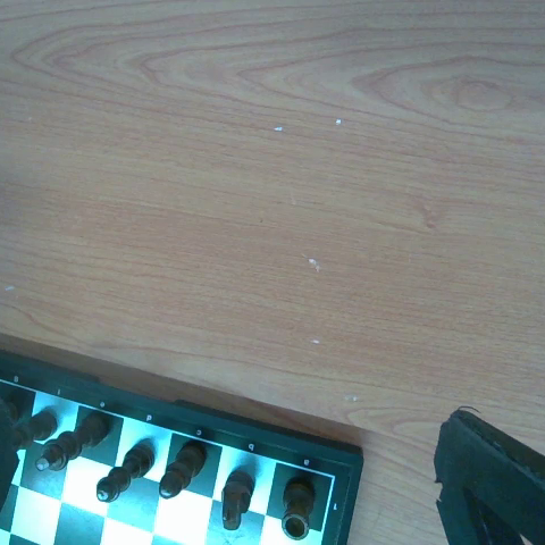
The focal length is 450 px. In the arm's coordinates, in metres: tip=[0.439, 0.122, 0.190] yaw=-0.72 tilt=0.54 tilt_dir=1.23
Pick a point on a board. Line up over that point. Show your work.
Board: at (52, 508)
Going straight down, the gripper lands at: (293, 341)
Gap right in the picture ≈ -0.150 m
Gap up in the picture ≈ -0.109 m
Picture right, in the arm's axes = (cos(yaw), sin(yaw)) = (cos(-0.72), sin(-0.72)) = (0.752, -0.659)
Picture up, in the arm's axes = (-sin(yaw), cos(yaw)) = (0.659, 0.752)
Move = gap right · picture right + gap up · picture up = -0.150 · (0.752, -0.659) + (-0.109) · (0.659, 0.752) = (-0.185, 0.017) m
Goal = tip + move = (0.439, 0.122) + (-0.185, 0.017) = (0.254, 0.139) m
Length of the move = √((-0.185)² + 0.017²) = 0.186 m
Lined up to begin with (within 0.02 m)? 0.186 ≥ 0.02, so no
